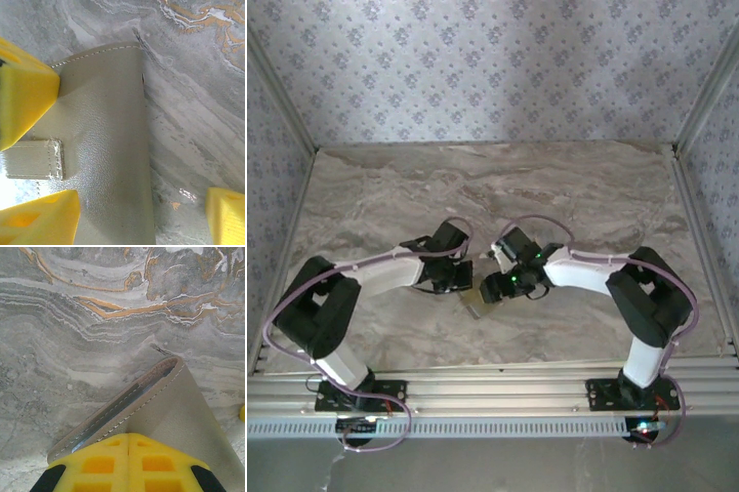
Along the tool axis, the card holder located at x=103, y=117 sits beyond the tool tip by 1.9 cm.
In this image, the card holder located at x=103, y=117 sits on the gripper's left.
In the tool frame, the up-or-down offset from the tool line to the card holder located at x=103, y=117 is 3.3 cm up.
